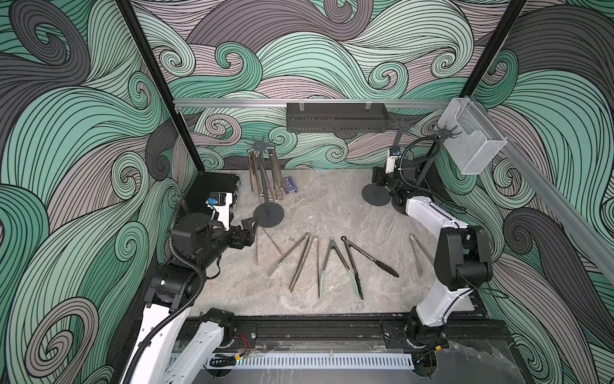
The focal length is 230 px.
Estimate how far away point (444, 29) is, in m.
0.78
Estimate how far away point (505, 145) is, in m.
0.74
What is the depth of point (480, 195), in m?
0.89
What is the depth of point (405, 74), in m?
0.90
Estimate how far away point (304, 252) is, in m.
0.93
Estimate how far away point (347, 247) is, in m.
0.94
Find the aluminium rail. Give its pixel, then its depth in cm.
(392, 102), 96.5 cm
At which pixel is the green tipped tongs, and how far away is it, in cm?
(332, 246), 94.9 cm
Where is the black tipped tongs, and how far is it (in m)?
(350, 246), 0.952 m
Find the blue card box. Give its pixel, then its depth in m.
(290, 187), 1.144 m
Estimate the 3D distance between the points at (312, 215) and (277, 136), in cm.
41.8
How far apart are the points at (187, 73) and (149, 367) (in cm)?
92.0
